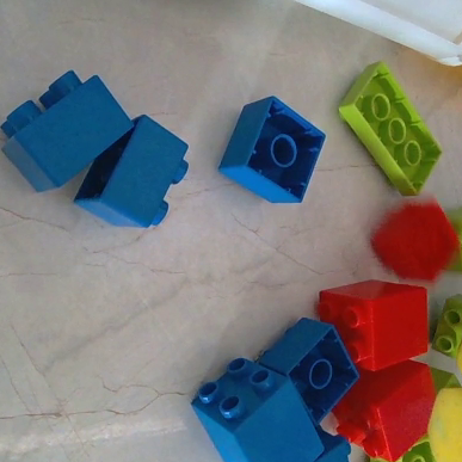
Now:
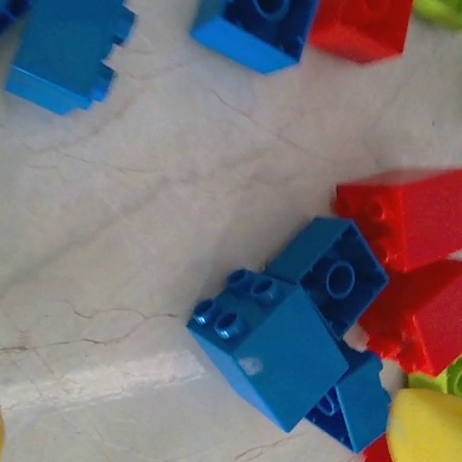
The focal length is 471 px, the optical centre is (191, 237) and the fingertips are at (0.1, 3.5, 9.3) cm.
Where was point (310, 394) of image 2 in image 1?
out of view
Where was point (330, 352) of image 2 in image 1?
[310, 436]
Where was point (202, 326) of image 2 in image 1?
[206, 405]
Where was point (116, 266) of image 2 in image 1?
[140, 349]
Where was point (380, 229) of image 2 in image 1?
[354, 334]
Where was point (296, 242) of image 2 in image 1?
[285, 338]
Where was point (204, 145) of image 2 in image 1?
[219, 253]
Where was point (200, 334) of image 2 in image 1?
[204, 412]
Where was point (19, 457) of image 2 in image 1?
out of view
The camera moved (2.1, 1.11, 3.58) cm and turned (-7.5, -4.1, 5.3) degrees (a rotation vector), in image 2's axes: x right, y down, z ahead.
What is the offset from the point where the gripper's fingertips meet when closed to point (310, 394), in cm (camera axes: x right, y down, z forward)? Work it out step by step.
Match in image 1: out of view, so can't triangulate
Estimated depth ≈ 15.3 cm
Right of the camera = (x - centre x) × depth / focal length = (310 - 191) × 15.3 / 471 = 3.9 cm
Down from the camera = (y - centre y) × depth / focal length = (394 - 237) × 15.3 / 471 = 5.1 cm
Offset = (right, down, depth) - fingertips = (3.9, 5.1, 15.3) - (0.1, 3.5, 9.3) = (3.8, 1.6, 6.0) cm
Between the fingers? no
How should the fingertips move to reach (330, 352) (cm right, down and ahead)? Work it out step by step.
Match in image 1: (310, 436)
Lens distortion: small
With the camera's turn undone = (310, 436) rotated by (7.5, 4.1, -5.3) degrees = (355, 357)
Parallax in x = 355 - 330 = 25 px
Pixels from centre = 355 - 191 = 164 px
Depth = (focal length × move right - pixels from centre × move ahead) / parallax = (471 × 2.1 - 164 × 3.58) / 25 = (989.1 - 587.12) / 25 = 401.98 / 25 = 16.1 cm
Right of the camera = (x - centre x) × depth / focal length = (330 - 191) × 16.1 / 471 = 4.8 cm
Down from the camera = (y - centre y) × depth / focal length = (352 - 237) × 16.1 / 471 = 3.9 cm
Offset = (right, down, depth) - fingertips = (4.8, 3.9, 16.1) - (0.1, 3.5, 9.3) = (4.7, 0.4, 6.8) cm
Between the fingers? no
